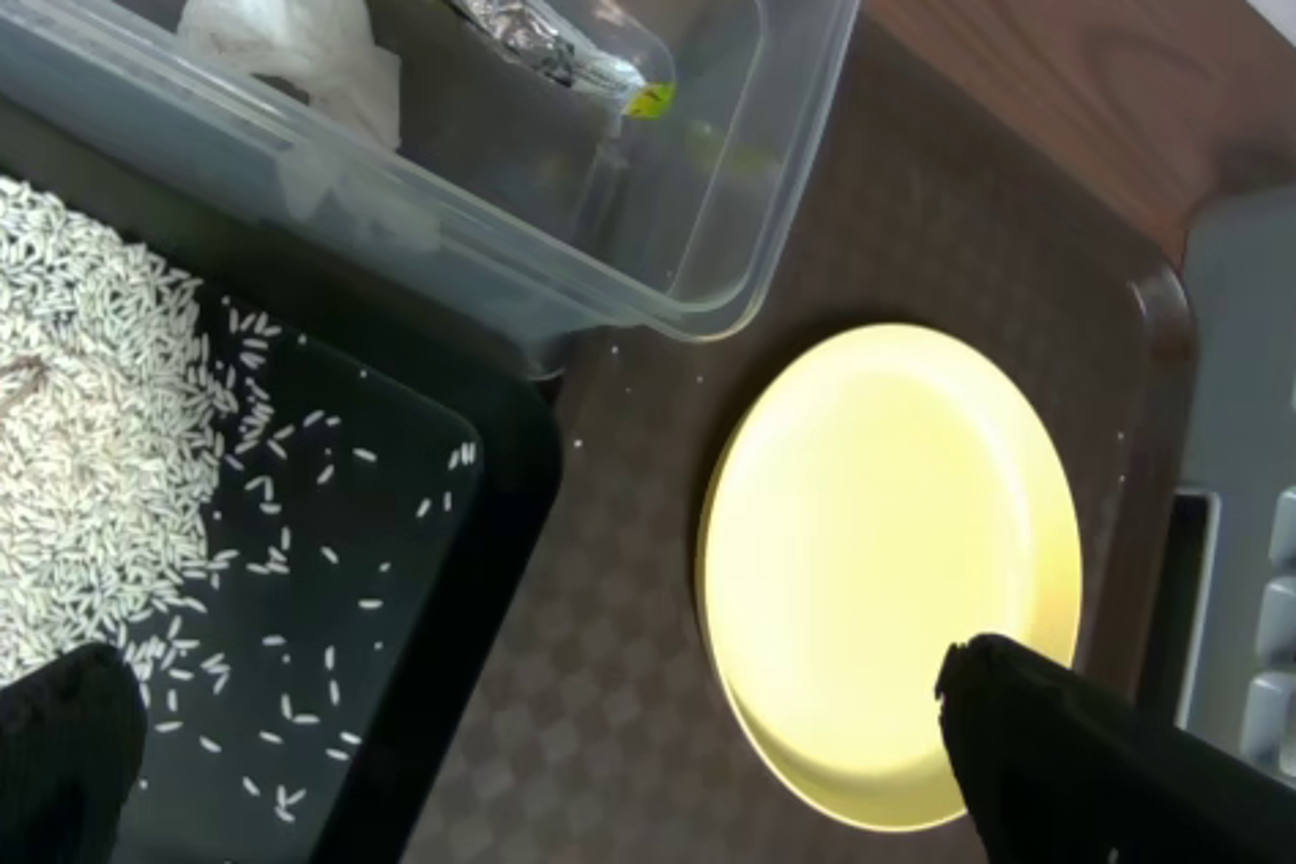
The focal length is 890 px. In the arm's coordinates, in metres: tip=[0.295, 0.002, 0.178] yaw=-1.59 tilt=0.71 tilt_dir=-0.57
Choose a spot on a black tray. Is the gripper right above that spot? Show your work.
Black tray: at (359, 367)
Going straight down, the gripper lands at: (273, 561)
Error right in the image ~ 0.024 m
Error up in the image ~ 0.058 m
Image right, in the arm's axes = (cos(yaw), sin(yaw)) = (cos(-1.59), sin(-1.59)) = (-0.019, -1.000)
Image up, in the arm's axes = (-sin(yaw), cos(yaw)) = (1.000, -0.019)
Move = error right * image right + error up * image up = 0.024 * (-0.019, -1.000) + 0.058 * (1.000, -0.019) = (0.058, -0.025) m
New position = tip + move = (0.295, 0.002) + (0.058, -0.025) = (0.353, -0.023) m
Distance to move = sqrt(0.058**2 + (-0.025)**2) = 0.063 m
Lined up (within 0.02 m)? 0.063 >= 0.02, so no
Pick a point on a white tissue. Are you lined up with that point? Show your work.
White tissue: at (274, 20)
Going straight down, the gripper lands at: (273, 561)
Error right in the image ~ -0.011 m
Error up in the image ~ 0.152 m
Image right, in the arm's axes = (cos(yaw), sin(yaw)) = (cos(-1.59), sin(-1.59)) = (-0.019, -1.000)
Image up, in the arm's axes = (-sin(yaw), cos(yaw)) = (1.000, -0.019)
Move = error right * image right + error up * image up = -0.011 * (-0.019, -1.000) + 0.152 * (1.000, -0.019) = (0.152, 0.008) m
New position = tip + move = (0.295, 0.002) + (0.152, 0.008) = (0.447, 0.010) m
Distance to move = sqrt(0.152**2 + 0.008**2) = 0.152 m
Lined up (within 0.02 m)? 0.152 >= 0.02, so no
